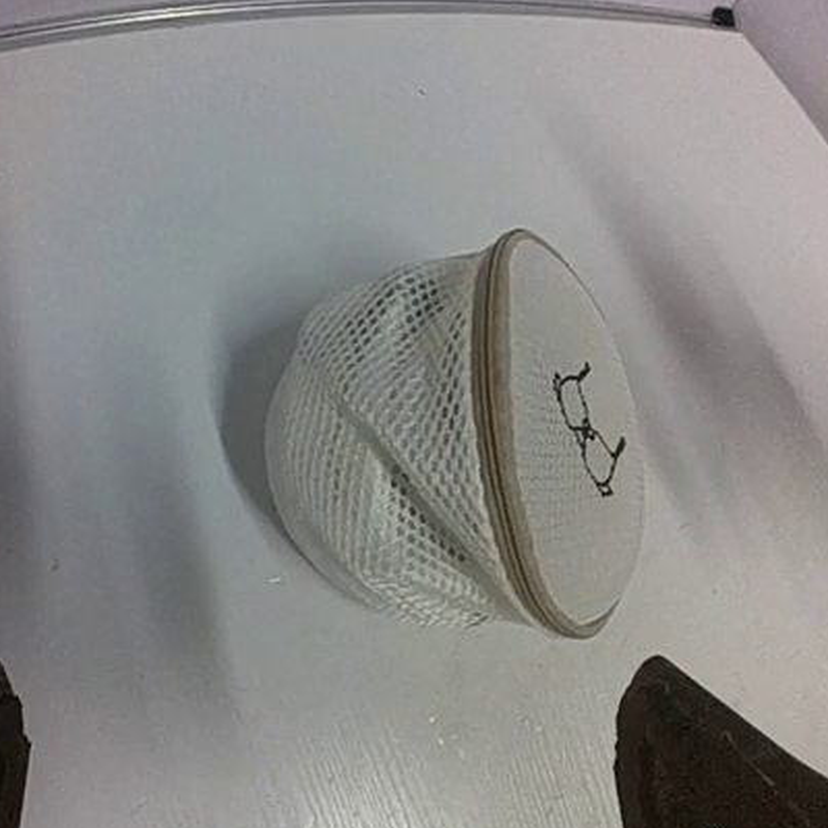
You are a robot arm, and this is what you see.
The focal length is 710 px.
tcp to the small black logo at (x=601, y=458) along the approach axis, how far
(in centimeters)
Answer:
16.6 centimeters.
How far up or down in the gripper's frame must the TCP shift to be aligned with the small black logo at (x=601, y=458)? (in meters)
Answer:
Down by 0.070 meters.
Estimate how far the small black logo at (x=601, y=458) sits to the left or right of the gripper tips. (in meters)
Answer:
Right by 0.113 meters.
